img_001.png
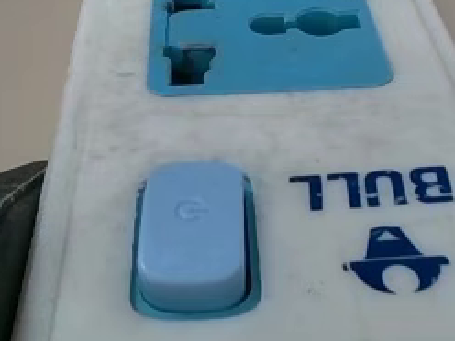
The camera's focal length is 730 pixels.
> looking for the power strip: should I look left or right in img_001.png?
right
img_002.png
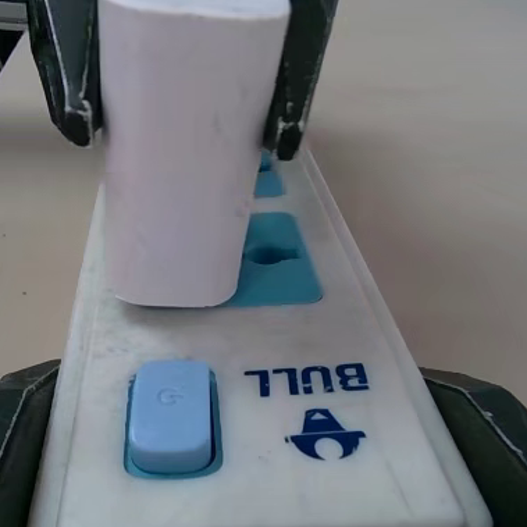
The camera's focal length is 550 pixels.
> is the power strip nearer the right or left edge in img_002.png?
right
